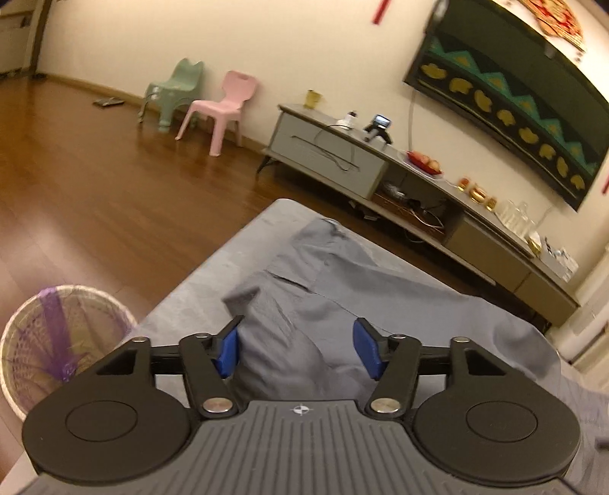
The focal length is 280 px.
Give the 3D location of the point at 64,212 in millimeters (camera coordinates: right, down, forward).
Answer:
(-992, -190, 907)

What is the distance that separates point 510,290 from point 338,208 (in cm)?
122.9

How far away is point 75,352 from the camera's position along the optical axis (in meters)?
0.463

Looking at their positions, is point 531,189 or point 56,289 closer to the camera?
point 56,289

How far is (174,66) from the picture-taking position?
6.118 ft

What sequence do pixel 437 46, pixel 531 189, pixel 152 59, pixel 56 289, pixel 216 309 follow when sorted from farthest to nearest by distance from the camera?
1. pixel 152 59
2. pixel 531 189
3. pixel 437 46
4. pixel 56 289
5. pixel 216 309

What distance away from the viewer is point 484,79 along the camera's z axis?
1.164 m

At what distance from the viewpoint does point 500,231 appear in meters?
1.355

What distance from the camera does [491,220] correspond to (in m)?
1.402

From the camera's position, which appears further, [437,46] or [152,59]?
[152,59]

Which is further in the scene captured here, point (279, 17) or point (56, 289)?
point (279, 17)

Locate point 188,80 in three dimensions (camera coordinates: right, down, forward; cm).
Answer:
(-85.9, -136.7, 180.5)

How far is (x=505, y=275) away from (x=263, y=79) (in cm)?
203.7

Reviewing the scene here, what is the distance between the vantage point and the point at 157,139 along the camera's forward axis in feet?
5.540

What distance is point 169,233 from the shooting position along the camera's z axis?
3.510ft

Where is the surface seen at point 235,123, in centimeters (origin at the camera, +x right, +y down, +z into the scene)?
(-46.9, -98.7, 192.1)

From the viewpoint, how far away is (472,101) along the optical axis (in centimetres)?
127.1

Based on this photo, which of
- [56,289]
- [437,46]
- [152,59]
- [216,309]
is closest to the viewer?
[216,309]

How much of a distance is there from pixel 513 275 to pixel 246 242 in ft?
5.568

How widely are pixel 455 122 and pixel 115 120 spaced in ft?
8.002

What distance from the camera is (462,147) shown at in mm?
1508

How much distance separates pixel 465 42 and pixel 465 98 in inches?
14.34

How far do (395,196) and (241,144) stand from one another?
119.8 centimetres
